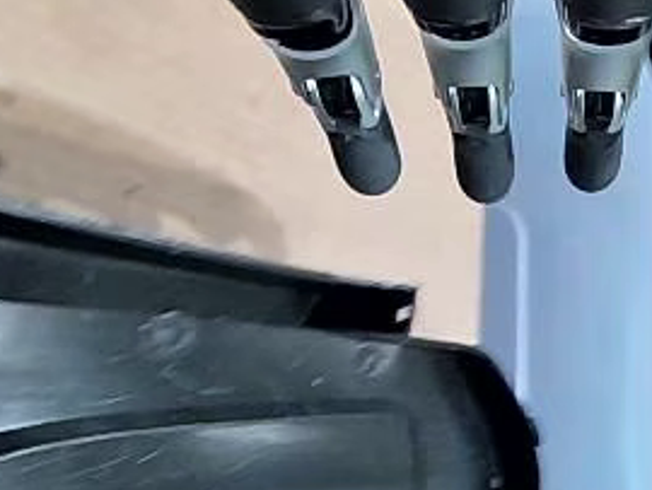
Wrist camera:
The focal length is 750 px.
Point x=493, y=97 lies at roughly 16.0 centimeters from the camera.
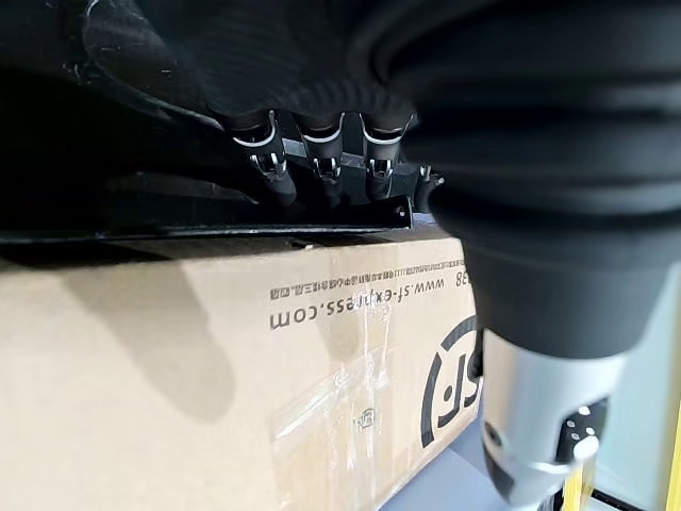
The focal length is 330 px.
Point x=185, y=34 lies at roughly 7.4 centimeters from the camera.
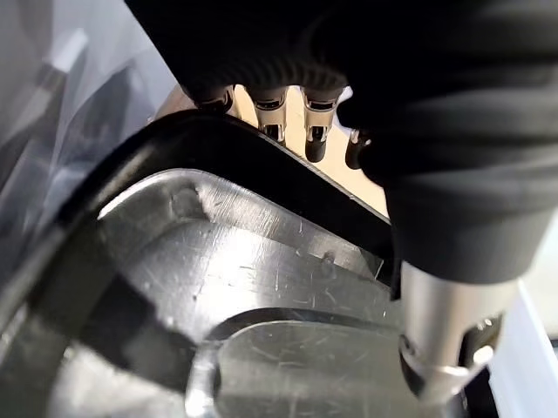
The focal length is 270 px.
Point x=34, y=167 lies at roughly 14.6 centimeters from the camera.
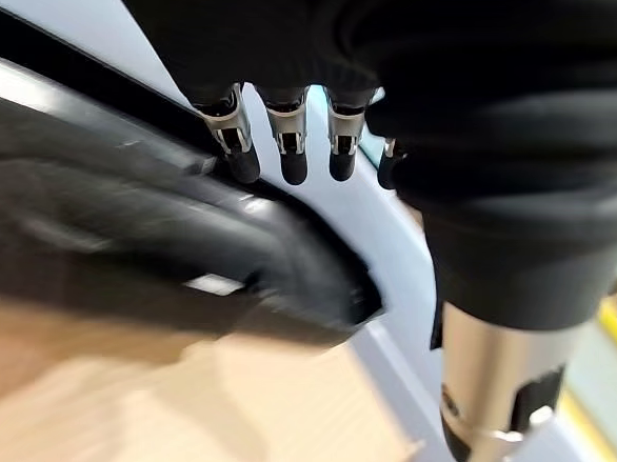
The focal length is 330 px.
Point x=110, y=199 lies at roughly 19.9 centimeters from the camera.
